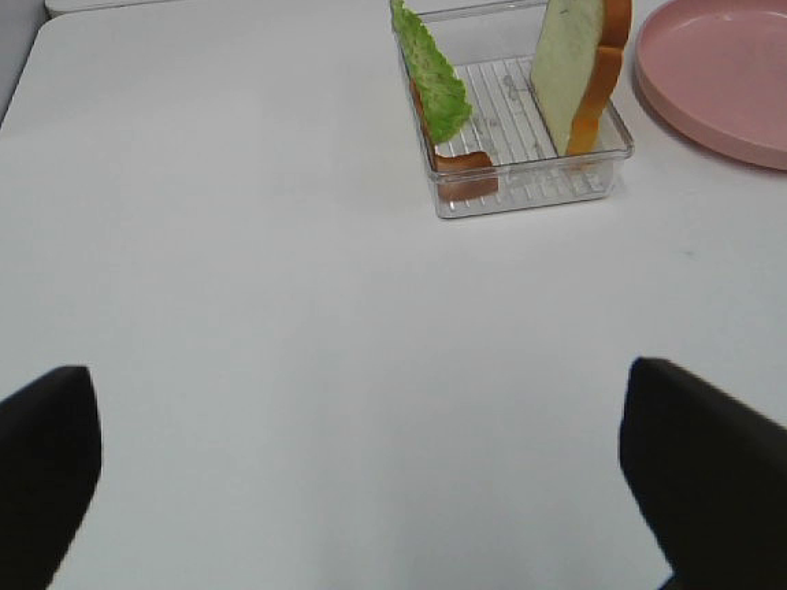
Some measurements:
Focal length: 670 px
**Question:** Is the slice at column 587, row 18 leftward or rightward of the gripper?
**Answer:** Right

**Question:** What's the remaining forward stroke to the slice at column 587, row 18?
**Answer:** 35.1 cm

